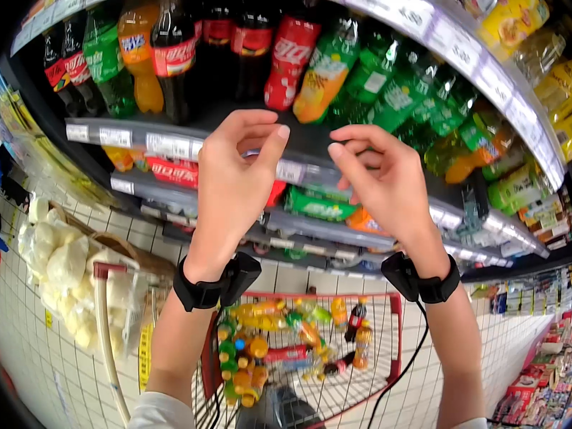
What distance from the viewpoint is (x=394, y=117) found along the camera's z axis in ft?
1.011

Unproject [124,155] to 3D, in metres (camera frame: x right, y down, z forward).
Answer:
(-0.473, -0.170, 0.498)

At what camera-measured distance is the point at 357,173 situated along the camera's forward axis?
0.192 m

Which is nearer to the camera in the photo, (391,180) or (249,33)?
(391,180)

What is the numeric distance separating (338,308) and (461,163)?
62.7 centimetres

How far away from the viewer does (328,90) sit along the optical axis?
300 millimetres

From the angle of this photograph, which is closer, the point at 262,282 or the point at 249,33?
the point at 249,33

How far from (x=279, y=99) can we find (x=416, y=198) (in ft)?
0.945

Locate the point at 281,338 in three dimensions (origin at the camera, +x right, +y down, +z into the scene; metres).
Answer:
(-0.024, 0.508, 0.805)

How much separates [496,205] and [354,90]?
428 mm

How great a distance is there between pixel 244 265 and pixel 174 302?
10.0 cm

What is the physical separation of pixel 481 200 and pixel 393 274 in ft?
1.234

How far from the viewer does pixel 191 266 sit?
191 mm

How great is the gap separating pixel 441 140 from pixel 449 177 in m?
0.106

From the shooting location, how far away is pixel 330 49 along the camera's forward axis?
0.234 metres

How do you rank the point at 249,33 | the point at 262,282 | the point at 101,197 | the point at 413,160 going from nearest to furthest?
the point at 413,160 → the point at 249,33 → the point at 101,197 → the point at 262,282

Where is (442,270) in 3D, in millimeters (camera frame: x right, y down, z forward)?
(157, 58, 177)

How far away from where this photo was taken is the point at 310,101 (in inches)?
12.88

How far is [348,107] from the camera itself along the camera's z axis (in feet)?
1.074

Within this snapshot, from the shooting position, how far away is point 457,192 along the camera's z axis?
433 millimetres

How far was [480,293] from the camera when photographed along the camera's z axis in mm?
1057

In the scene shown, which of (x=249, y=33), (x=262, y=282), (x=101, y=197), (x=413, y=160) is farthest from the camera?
(x=262, y=282)

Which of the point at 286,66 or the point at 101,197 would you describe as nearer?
the point at 286,66
